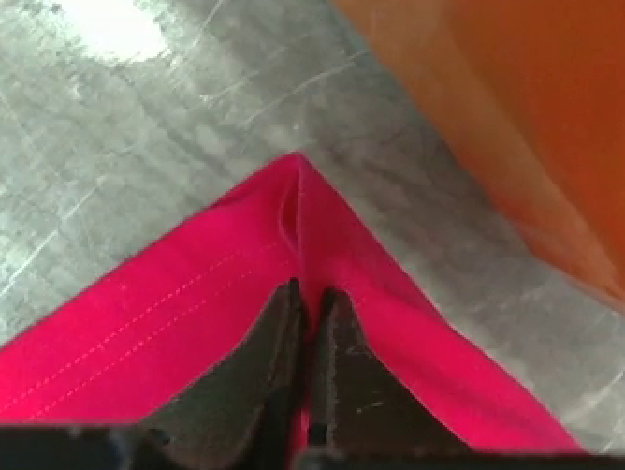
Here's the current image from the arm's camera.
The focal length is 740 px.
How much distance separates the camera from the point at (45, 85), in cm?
18.6 centimetres
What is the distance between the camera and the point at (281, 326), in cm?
12.0 centimetres
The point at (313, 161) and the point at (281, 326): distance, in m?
0.093 metres
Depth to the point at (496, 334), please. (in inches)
9.0 inches
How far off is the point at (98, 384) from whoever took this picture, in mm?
206 millimetres
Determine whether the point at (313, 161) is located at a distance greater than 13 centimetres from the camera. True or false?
true
